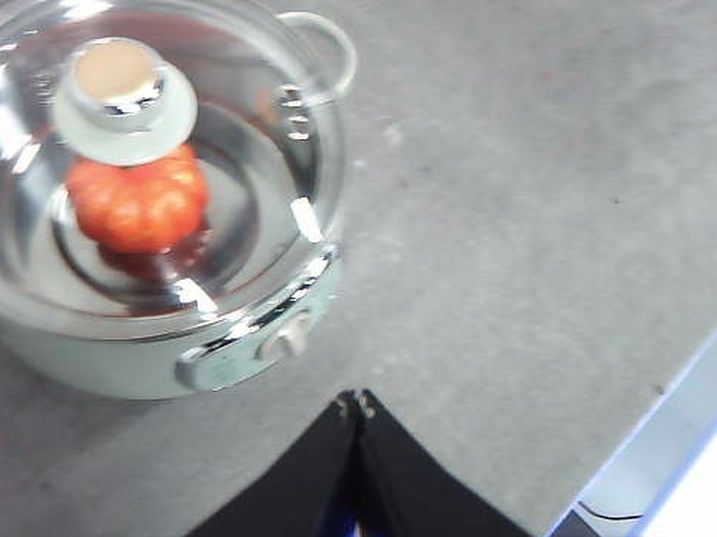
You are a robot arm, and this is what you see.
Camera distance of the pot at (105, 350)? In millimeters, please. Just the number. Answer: 359
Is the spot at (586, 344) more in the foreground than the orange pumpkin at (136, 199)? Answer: No.
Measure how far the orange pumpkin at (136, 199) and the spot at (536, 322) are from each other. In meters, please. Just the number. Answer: 0.309
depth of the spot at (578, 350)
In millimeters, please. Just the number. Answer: 521
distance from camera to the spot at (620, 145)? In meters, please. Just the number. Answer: 0.604
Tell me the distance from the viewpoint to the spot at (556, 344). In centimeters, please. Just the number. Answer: 52.1
